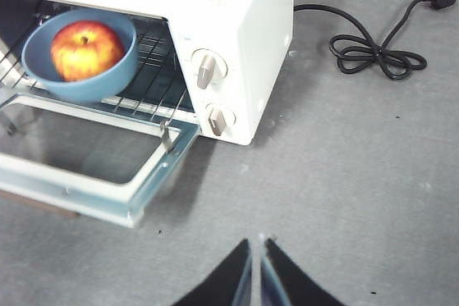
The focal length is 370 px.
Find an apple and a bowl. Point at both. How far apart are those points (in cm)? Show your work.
Apple: at (86, 47), depth: about 38.6 cm
Bowl: at (110, 82), depth: about 38.6 cm
Difference across the image: about 4.3 cm
Depth difference = 38.6 - 38.6 = 0.0 cm
Total distance = sqrt(difference across the image^2 + depth difference^2) = sqrt(4.3^2 + 0.0^2) = 4.3 cm
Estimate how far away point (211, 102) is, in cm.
40.3
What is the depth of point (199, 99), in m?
0.406
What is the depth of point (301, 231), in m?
0.431
